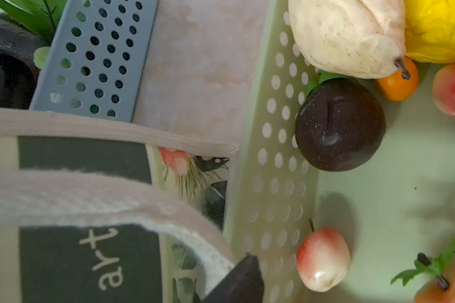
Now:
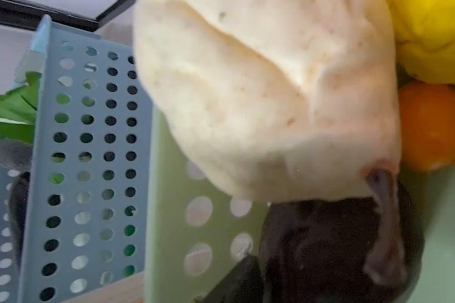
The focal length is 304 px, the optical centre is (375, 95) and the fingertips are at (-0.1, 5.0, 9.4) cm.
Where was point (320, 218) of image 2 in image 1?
[349, 95]
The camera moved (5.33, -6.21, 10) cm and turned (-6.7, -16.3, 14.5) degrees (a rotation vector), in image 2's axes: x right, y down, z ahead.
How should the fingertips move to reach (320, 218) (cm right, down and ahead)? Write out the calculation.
In image 1: (349, 95)
Lens distortion: small
Without the rotation = (349, 95) rotated by (6.7, 16.3, -14.5) degrees = (432, 55)
Shift in y = 55 - 218 = -163 px
Pixels from centre = 55 - 95 = -40 px
Depth = (focal length * move down - pixels from centre * move ahead) / shift = (304 * (-6.21) - (-40) * 10) / (-163) = (-1887.84 - (-400)) / (-163) = -1487.84 / (-163) = 9.1 cm
Right of the camera: about -1.7 cm
Down from the camera: about 3.5 cm
Offset = (right, down, depth) - fingertips = (-1.7, 3.5, 9.1) - (-0.1, 5.0, 9.4) = (-1.6, -1.5, -0.3) cm
If I closed now, would that point be between the fingertips? maybe
